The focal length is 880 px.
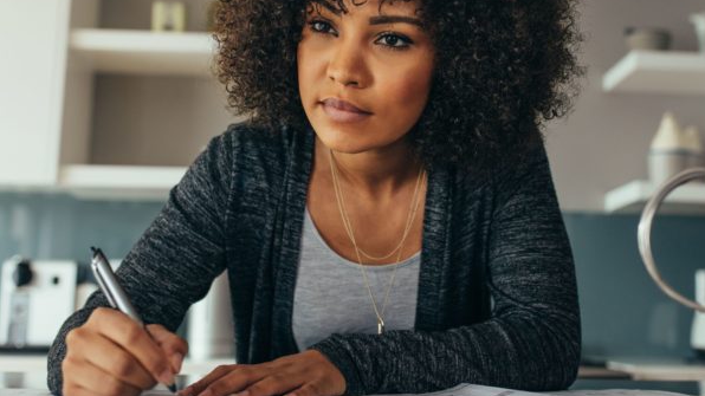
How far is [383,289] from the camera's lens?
4.12ft

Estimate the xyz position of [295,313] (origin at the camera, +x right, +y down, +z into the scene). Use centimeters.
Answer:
(-8, 16, 125)

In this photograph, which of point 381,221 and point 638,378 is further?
point 638,378

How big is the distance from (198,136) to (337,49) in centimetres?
200

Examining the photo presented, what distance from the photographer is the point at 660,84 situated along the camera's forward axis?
9.78 feet

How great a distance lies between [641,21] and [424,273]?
2247 mm

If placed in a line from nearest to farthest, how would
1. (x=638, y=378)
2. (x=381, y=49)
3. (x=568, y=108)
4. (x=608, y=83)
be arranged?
(x=381, y=49) → (x=568, y=108) → (x=638, y=378) → (x=608, y=83)

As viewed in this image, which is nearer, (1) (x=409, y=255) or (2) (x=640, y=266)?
(1) (x=409, y=255)

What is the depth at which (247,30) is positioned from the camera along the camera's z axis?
132 centimetres

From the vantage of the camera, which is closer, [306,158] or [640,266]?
[306,158]

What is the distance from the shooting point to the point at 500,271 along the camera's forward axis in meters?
1.15

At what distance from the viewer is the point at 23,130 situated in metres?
2.72

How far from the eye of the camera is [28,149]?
2713mm

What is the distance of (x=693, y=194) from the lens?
2724mm

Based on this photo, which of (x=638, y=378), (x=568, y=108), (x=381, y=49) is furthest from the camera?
(x=638, y=378)

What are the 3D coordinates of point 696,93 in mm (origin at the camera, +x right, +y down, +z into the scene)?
(1230, -372, 3084)

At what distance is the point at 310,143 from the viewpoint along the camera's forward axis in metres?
1.30

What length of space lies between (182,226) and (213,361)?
1390 mm

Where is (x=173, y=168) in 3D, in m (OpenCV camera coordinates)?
(-0.57, -0.09, 2.83)

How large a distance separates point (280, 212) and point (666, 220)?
216 cm

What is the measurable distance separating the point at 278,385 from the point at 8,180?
7.19 ft

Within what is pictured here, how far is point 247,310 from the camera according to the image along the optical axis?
1282 millimetres

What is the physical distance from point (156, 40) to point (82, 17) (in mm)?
311
